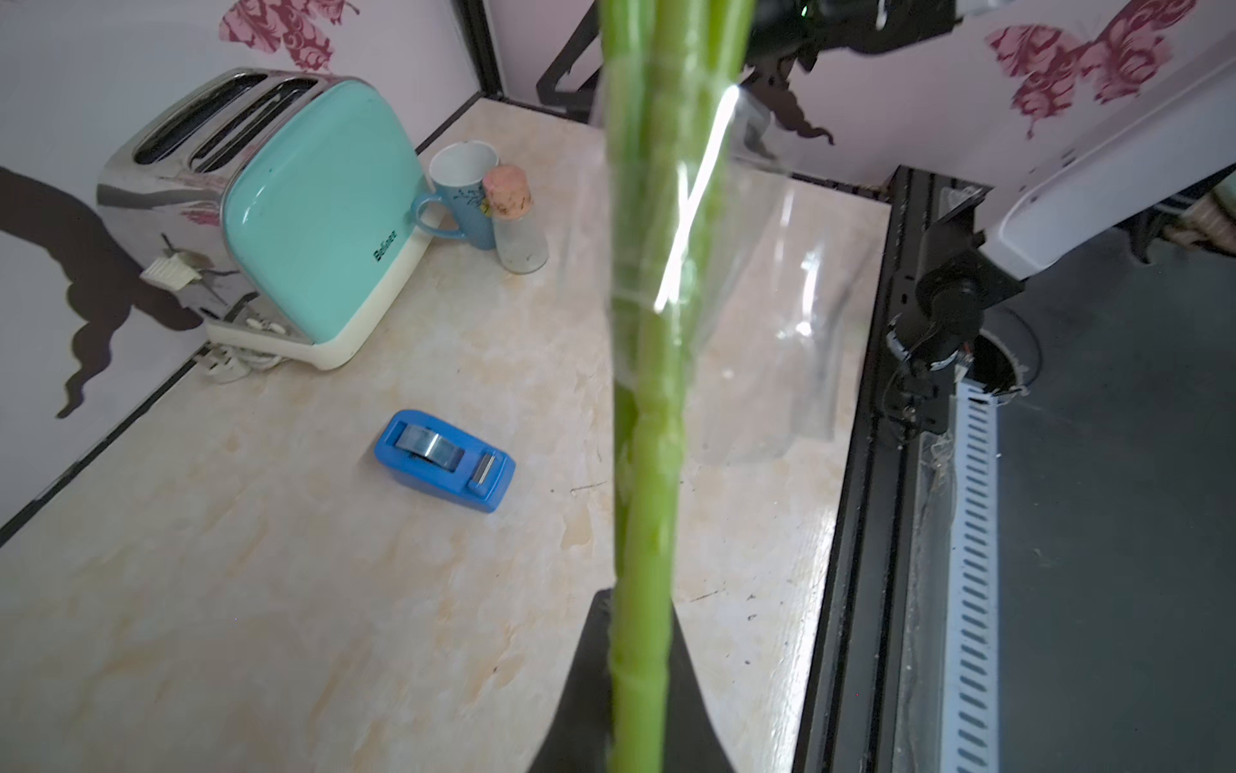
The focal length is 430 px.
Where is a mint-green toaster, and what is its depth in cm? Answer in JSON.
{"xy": [255, 197], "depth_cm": 36.7}
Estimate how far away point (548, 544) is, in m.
0.395
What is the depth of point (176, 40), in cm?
44.8
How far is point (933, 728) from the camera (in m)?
0.323
